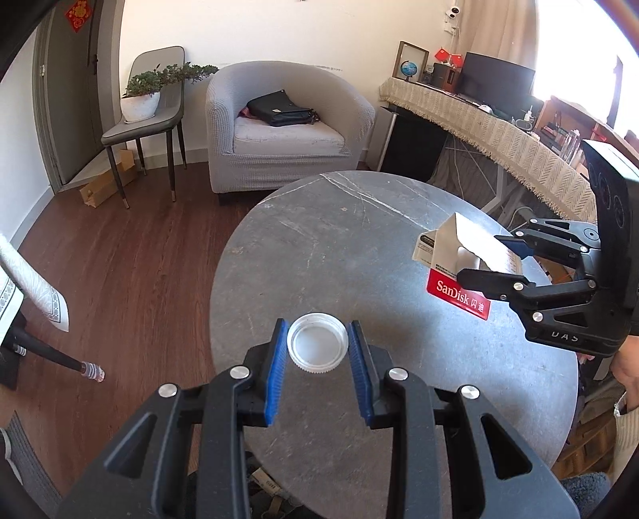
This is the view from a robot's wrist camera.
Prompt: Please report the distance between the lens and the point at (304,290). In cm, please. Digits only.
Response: 20.0

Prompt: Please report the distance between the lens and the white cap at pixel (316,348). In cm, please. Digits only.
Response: 11.7

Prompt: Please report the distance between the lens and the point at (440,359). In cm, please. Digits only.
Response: 17.1

